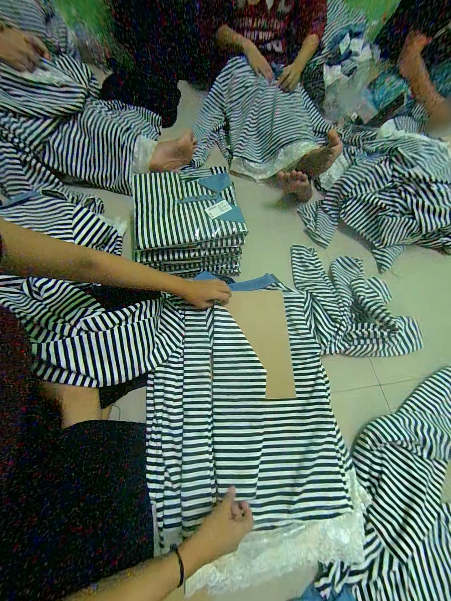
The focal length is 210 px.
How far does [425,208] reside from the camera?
64.5cm

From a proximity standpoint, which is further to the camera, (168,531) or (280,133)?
(280,133)

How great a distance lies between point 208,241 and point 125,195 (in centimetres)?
45.0

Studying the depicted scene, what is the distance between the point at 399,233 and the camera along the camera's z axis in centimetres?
68.1

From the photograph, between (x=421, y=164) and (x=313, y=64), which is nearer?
(x=421, y=164)

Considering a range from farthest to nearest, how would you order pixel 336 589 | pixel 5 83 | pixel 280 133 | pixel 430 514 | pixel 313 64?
pixel 313 64
pixel 280 133
pixel 5 83
pixel 430 514
pixel 336 589

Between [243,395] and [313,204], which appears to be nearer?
[243,395]

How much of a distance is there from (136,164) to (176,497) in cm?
92.5

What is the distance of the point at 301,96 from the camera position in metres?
0.866

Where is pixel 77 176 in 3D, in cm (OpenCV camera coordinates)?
(-50.4, -42.5, 72.3)

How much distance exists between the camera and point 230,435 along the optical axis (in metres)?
0.458

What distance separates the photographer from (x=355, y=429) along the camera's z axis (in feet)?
1.614

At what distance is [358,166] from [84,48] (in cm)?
128.4

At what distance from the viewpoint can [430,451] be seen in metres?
0.460

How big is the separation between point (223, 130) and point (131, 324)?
91.3 centimetres

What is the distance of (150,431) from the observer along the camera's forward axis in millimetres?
450

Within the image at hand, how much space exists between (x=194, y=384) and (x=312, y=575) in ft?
1.305

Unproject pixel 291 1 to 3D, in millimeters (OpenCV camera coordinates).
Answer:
(247, -1124, 796)

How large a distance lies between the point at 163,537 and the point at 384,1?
1988 millimetres

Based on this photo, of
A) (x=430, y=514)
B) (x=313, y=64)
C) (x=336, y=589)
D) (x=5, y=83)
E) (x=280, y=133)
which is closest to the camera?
(x=336, y=589)

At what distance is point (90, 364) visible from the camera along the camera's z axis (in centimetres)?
42.0

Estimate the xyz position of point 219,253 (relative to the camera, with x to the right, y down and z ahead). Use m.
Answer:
(-0.016, -0.127, 0.571)

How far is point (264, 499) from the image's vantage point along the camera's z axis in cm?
41.5
